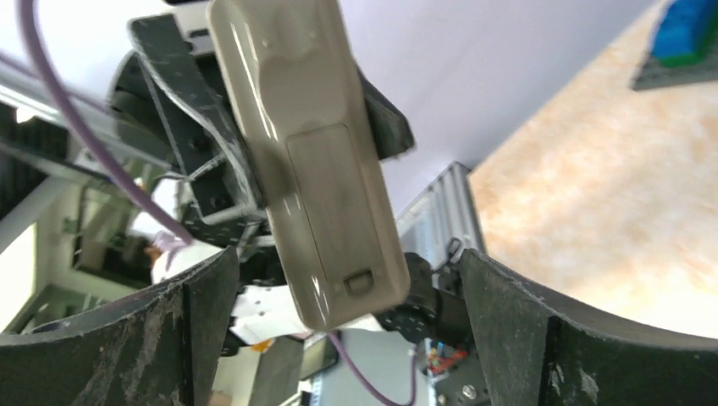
**Question:** Find the distance between the point at (x=281, y=25) and the camera.
**Answer:** 0.122m.

**Question:** How far does the point at (x=86, y=335) sit from the point at (x=248, y=98)?
**Answer:** Around 0.087m, point to point.

**Question:** how much further back is the point at (x=383, y=19) compared to the point at (x=301, y=260)
**Answer:** By about 0.376m.

**Question:** How far does the camera sit from the point at (x=171, y=370)?
**Answer:** Around 0.093m.

**Question:** If you measured from the camera, how much farther would the point at (x=588, y=123) be than the point at (x=86, y=335)?
**Answer:** 0.381m, approximately.

